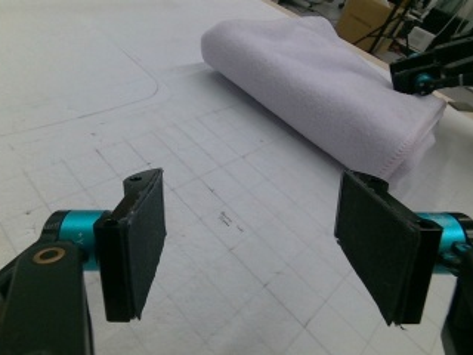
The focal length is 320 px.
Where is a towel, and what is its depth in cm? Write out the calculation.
Location: (284, 56)
Opposite edges: (231, 20), (423, 154)
Size in the image = sqrt((423 - 231)**2 + (154 - 20)**2) = 234 px
Real size ~ 17.9 cm
Distance = focal length * real size / size in the image = 320 * 17.9 / 234 = 24.5 cm
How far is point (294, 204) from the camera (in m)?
0.198
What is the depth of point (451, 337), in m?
0.067
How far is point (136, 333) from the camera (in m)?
0.123
